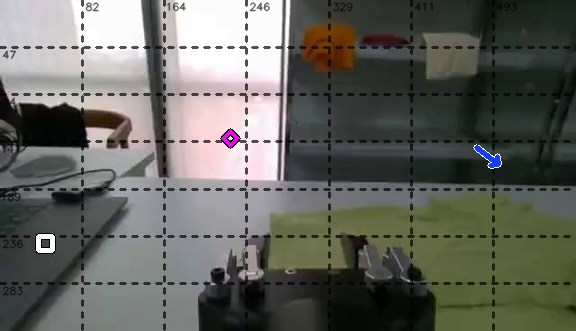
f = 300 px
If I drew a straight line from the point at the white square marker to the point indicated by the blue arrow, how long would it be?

1.57 m

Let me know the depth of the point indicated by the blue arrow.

1.32 m

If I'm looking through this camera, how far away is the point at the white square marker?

0.34 m

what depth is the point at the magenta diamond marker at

1.73 m

